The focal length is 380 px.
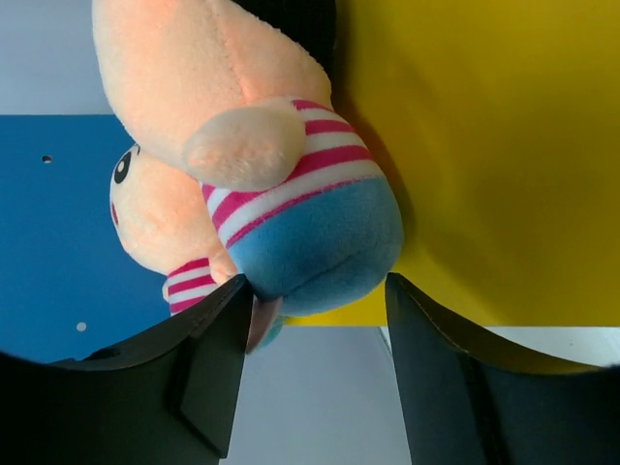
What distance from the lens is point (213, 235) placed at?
0.741 ft

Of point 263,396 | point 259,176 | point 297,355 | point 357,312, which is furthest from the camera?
point 297,355

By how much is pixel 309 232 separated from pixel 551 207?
0.076 meters

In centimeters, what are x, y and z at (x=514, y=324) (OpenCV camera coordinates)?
(7.0, 3.2, 13.2)

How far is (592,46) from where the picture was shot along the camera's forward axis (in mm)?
98

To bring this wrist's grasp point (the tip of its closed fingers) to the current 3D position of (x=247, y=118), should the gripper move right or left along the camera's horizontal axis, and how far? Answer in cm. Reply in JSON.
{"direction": "left", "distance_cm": 2.3}

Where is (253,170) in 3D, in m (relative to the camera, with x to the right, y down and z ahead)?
(-0.020, -0.020, 0.121)

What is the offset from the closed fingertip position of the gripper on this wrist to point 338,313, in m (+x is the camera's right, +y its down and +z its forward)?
(0.013, 0.027, 0.071)

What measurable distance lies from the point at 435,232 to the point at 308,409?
0.514 m

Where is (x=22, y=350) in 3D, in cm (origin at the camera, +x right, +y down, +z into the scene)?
(-19.6, 7.8, 25.1)

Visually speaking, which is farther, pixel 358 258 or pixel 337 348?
pixel 337 348

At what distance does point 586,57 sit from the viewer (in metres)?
0.100

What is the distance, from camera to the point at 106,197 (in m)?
0.295

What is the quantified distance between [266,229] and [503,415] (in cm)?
9.0

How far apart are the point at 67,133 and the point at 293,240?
0.853 feet

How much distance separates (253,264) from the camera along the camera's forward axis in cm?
13.2

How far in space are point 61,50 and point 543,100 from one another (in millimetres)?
413

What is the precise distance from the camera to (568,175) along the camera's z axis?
0.109 m

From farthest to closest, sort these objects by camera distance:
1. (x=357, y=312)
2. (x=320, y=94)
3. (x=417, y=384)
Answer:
1. (x=357, y=312)
2. (x=320, y=94)
3. (x=417, y=384)

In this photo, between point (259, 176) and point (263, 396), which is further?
point (263, 396)

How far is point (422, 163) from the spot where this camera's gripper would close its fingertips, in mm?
64

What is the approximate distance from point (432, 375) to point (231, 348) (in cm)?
5.8

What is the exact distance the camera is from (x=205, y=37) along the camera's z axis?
0.409 ft

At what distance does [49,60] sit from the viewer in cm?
35.6

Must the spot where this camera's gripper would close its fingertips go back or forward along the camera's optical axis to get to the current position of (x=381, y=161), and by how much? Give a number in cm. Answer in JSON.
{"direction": "forward", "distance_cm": 2.2}

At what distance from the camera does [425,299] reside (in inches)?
4.33

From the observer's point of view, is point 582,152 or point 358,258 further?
point 358,258
